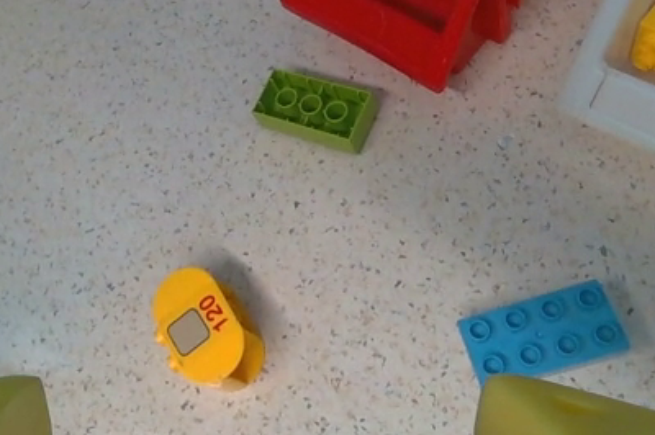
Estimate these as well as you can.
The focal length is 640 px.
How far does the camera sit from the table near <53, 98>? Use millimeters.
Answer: Roughly 468 millimeters from the viewpoint.
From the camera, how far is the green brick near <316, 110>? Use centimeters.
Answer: Approximately 36.0 centimeters.
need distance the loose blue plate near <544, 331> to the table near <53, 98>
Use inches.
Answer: I get 13.9 inches.
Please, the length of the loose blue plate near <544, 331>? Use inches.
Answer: Roughly 2.5 inches.
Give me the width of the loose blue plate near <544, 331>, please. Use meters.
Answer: About 0.032 meters, judging by the image.
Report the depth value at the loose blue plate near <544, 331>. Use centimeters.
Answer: Roughly 27.8 centimeters.
